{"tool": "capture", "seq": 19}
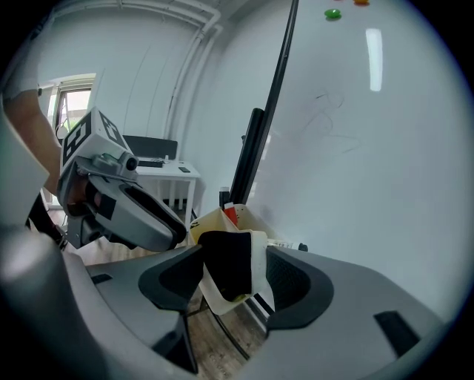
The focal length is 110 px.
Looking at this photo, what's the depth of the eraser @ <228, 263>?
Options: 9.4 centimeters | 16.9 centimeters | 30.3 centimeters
9.4 centimeters
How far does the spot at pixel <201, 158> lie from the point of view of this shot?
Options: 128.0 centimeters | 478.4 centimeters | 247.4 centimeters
128.0 centimeters
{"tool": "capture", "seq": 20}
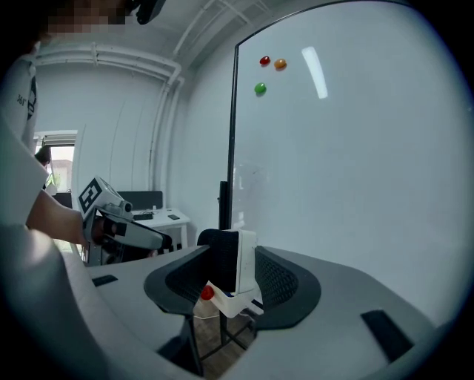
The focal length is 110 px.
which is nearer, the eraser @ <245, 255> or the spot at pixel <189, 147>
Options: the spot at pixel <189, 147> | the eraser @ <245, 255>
the eraser @ <245, 255>
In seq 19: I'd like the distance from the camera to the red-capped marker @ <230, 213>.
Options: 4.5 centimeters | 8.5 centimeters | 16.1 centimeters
16.1 centimeters
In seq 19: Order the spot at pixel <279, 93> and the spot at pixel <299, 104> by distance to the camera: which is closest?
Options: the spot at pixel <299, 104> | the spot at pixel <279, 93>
the spot at pixel <299, 104>
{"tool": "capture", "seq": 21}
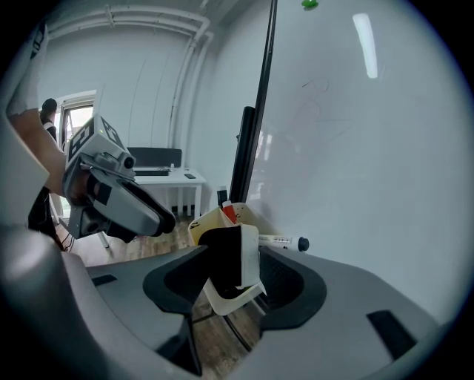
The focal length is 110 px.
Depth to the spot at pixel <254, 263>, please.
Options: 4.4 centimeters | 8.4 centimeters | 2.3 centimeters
8.4 centimeters
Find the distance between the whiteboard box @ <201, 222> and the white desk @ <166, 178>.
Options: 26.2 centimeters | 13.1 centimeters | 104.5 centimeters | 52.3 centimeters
104.5 centimeters
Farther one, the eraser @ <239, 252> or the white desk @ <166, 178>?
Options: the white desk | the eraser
the white desk
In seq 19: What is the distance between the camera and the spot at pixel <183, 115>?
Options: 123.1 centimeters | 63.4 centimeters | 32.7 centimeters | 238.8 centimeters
123.1 centimeters
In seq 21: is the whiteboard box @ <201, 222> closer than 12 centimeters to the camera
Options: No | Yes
No
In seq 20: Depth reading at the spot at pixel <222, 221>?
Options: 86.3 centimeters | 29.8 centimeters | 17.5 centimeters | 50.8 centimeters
29.8 centimeters
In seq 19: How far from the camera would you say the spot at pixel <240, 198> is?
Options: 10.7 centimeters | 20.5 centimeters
20.5 centimeters
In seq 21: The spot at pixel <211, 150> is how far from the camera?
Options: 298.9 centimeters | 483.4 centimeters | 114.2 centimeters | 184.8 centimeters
114.2 centimeters
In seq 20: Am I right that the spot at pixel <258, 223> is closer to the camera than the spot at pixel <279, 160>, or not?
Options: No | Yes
No
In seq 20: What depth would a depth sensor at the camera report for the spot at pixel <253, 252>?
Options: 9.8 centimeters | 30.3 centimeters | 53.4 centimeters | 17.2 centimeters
9.8 centimeters
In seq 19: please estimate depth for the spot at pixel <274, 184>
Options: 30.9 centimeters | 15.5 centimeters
15.5 centimeters
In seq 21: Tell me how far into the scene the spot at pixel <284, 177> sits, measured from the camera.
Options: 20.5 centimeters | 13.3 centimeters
13.3 centimeters
